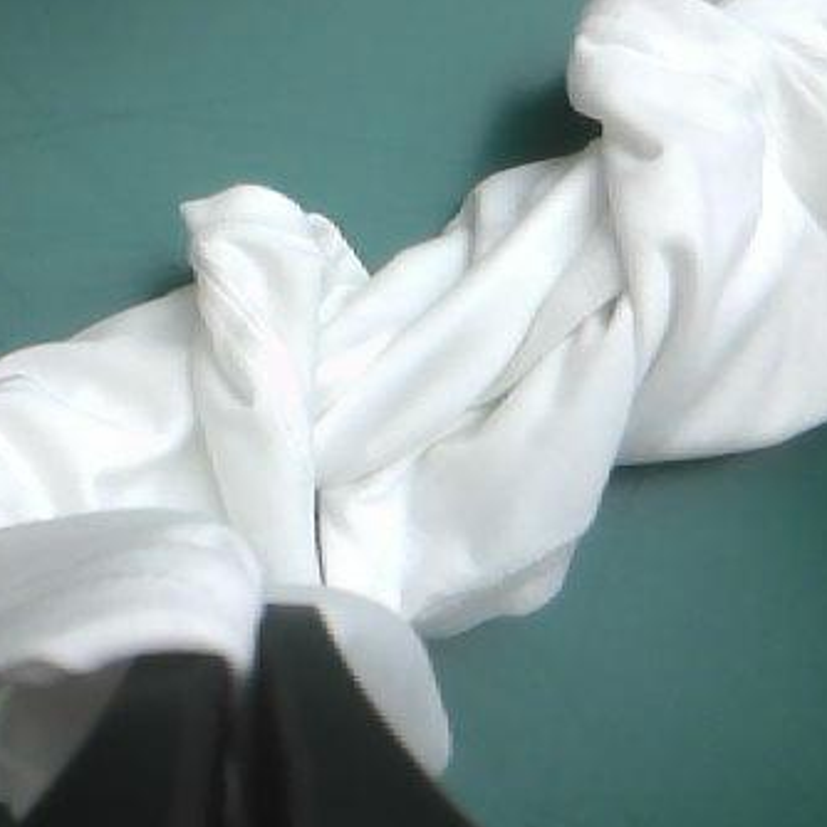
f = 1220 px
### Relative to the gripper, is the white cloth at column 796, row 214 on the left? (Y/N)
N

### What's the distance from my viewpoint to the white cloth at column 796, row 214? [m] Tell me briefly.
0.325 metres from the camera.

